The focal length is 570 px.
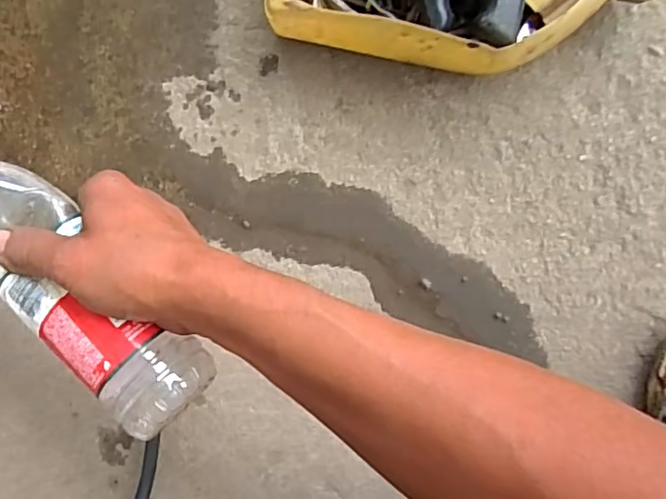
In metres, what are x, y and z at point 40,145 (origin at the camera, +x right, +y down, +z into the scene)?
(-0.247, -0.088, 0.450)

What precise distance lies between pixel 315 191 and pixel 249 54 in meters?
0.12

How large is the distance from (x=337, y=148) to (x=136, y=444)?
30.1 cm

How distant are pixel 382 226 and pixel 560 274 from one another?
5.30 inches

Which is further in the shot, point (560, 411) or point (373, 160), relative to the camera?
point (373, 160)

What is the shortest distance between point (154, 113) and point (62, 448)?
0.981 ft

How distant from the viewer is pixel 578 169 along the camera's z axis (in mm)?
454

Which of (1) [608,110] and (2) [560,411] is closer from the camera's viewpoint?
(2) [560,411]

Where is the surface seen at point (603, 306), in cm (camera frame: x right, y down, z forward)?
(19.4, 4.2, 45.9)

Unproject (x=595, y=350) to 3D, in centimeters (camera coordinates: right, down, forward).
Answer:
(18.9, 7.5, 46.1)

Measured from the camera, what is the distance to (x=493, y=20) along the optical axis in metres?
0.40

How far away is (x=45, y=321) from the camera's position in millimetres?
297

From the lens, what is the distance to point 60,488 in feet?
1.55

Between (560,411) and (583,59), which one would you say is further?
(583,59)

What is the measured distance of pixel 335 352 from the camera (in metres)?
0.26

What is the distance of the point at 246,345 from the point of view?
0.27 meters

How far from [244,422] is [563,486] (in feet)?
0.97

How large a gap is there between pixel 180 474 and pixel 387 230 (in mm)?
266

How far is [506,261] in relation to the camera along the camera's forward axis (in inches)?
18.13

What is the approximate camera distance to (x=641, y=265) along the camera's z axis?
456mm

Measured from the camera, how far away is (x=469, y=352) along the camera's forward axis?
0.27 meters
